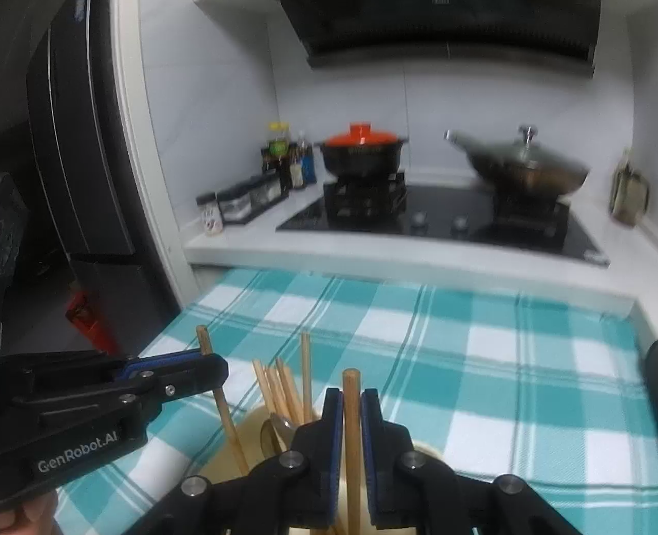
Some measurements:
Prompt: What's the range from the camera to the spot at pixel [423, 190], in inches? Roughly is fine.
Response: Somewhere near 35 in.

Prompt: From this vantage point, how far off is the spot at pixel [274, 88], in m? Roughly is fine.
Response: 1.05 m from the camera.

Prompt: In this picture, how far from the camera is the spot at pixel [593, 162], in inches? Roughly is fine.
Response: The depth is 28 in.

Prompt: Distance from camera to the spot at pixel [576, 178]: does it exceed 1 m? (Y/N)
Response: N

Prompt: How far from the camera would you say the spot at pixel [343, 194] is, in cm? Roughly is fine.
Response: Roughly 81 cm.

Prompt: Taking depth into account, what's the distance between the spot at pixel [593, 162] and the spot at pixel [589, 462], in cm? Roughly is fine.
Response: Approximately 94 cm.

